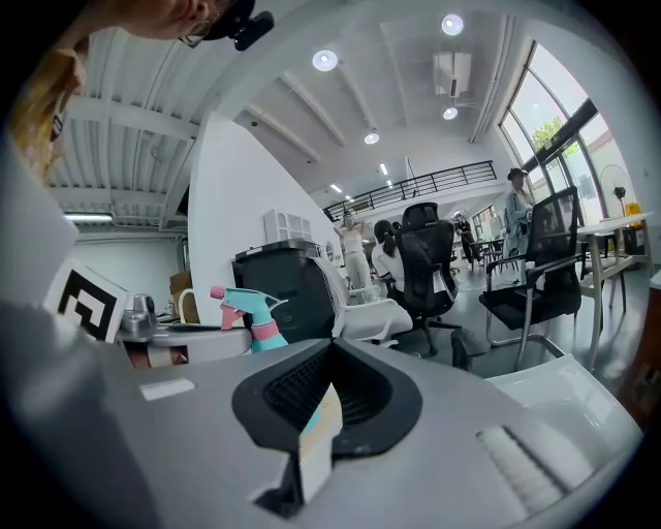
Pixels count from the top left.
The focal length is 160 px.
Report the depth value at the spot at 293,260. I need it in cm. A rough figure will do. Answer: 93 centimeters
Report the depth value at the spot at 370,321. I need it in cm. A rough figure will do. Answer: 84 centimeters
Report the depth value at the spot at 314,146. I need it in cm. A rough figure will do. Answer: 567 centimeters
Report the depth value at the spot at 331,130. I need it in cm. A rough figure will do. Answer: 486 centimeters
